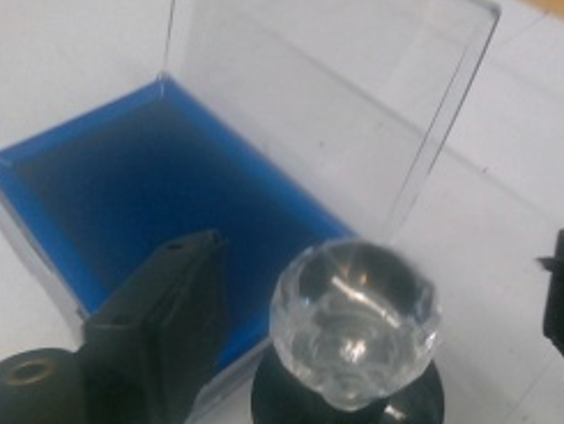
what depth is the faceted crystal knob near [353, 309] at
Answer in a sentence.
The distance from the camera to the faceted crystal knob near [353, 309] is 9.6 cm.
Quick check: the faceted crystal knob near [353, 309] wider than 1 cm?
Yes
